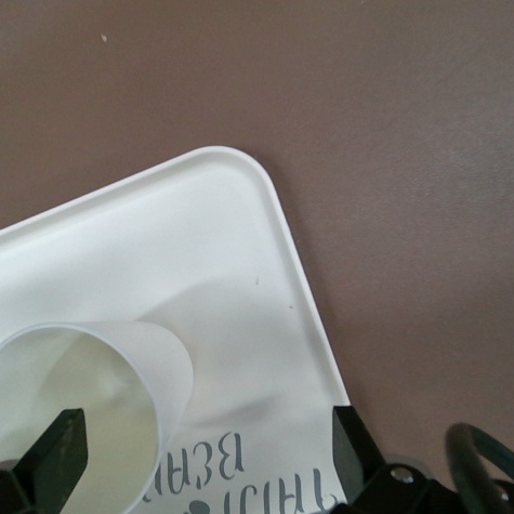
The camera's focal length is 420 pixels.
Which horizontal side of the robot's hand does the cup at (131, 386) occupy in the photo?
left
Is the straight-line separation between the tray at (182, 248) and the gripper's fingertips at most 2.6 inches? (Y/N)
N
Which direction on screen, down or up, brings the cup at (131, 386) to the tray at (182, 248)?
up
